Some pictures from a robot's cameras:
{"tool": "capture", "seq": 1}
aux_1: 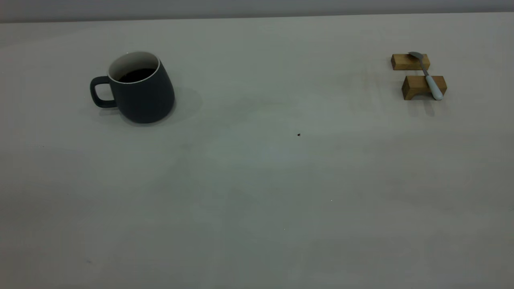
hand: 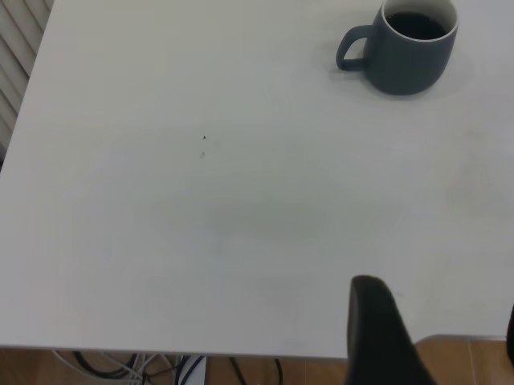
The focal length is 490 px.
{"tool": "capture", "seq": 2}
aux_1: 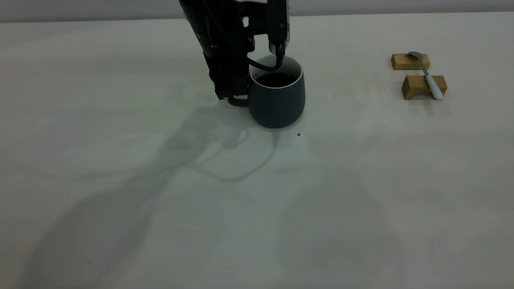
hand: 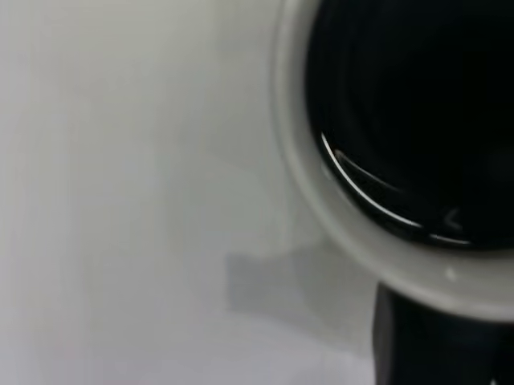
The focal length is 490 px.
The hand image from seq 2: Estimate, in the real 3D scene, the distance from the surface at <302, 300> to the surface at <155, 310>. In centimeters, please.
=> About 6.1 cm.
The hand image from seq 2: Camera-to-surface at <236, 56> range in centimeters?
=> About 18.2 cm.
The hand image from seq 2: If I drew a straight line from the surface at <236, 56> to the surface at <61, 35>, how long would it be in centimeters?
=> About 7.1 cm.
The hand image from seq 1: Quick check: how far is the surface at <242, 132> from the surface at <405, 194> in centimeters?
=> About 18.7 cm.
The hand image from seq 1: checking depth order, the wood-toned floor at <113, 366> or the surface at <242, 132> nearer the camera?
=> The surface at <242, 132>.
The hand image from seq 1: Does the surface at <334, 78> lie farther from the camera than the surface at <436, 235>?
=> Yes.
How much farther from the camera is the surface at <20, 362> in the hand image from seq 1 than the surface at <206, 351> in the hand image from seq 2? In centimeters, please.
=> 91.2 cm.
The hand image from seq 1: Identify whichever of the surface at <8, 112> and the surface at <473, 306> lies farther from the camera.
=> The surface at <8, 112>.
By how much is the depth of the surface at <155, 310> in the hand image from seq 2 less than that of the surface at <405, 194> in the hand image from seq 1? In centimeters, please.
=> 30.5 cm.
